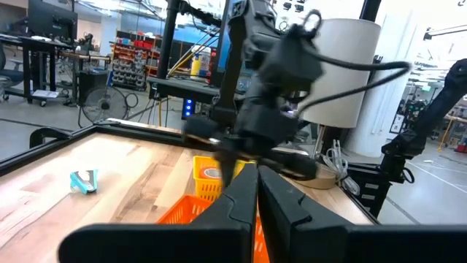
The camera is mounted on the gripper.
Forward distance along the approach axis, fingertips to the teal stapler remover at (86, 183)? 27 cm.
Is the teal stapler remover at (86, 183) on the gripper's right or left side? Left.
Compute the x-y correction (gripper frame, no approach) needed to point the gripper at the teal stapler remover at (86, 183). Left: 28 cm / down: 17 cm.
